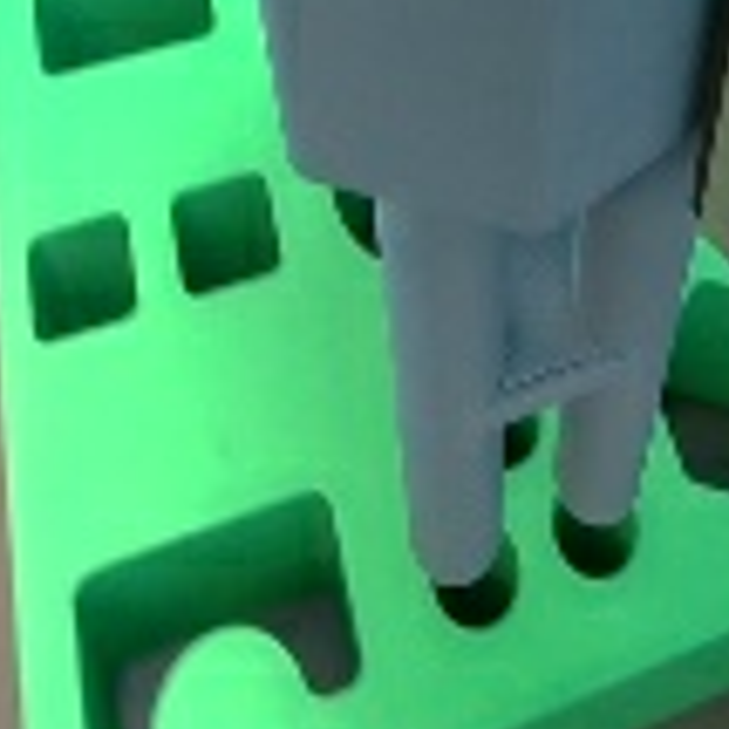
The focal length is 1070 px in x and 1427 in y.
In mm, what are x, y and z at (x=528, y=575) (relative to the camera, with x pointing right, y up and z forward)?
(40, -38, 264)

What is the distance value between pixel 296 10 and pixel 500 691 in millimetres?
164

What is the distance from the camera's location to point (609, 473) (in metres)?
0.210

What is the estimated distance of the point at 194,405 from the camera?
0.927 feet

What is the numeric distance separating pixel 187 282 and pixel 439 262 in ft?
0.600

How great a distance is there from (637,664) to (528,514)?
3.8 cm

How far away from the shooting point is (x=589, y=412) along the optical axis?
19.9 cm

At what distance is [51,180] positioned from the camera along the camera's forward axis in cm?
31.0

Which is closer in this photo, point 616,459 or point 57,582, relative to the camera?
point 616,459

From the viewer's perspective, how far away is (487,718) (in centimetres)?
25.2

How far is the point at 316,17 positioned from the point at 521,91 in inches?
0.96

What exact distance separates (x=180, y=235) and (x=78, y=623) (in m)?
0.088

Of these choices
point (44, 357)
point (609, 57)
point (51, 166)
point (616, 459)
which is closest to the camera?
point (609, 57)

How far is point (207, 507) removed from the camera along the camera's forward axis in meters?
0.272

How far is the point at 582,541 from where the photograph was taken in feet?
0.947

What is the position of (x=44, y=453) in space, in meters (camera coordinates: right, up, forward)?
(-0.078, -0.015, 0.279)

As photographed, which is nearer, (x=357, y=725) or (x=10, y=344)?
(x=357, y=725)

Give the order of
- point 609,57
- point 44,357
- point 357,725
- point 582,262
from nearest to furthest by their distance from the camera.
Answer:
point 609,57 → point 582,262 → point 357,725 → point 44,357

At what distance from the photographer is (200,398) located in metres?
0.284

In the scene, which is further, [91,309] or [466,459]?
[91,309]

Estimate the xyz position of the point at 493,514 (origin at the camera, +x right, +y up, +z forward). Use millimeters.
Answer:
(25, -21, 209)

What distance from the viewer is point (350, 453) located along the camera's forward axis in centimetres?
27.7

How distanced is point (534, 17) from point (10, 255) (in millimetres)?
222
